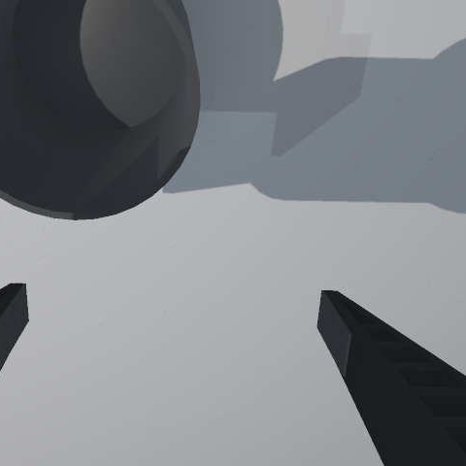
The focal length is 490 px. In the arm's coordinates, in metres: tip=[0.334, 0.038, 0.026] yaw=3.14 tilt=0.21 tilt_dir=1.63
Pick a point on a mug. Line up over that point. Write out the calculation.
Mug: at (56, 97)
Spot straight below the gripper: (173, 165)
Offset right in the picture ≈ -0.061 m
Offset up in the picture ≈ 0.038 m
Picture right, in the arm's axes = (cos(yaw), sin(yaw)) = (cos(3.14), sin(3.14)) = (-1.000, 0.002)
Picture up, in the arm's axes = (-sin(yaw), cos(yaw)) = (-0.002, -1.000)
Move = offset right × picture right + offset up × picture up = -0.061 × (-1.000, 0.002) + 0.038 × (-0.002, -1.000) = (0.061, -0.038) m
Goal = tip + move = (0.334, 0.038) + (0.061, -0.038) = (0.395, 0.000) m
Length of the move = √(0.061² + (-0.038)²) = 0.072 m
Lined up to begin with (within 0.02 m)? 0.072 ≥ 0.02, so no
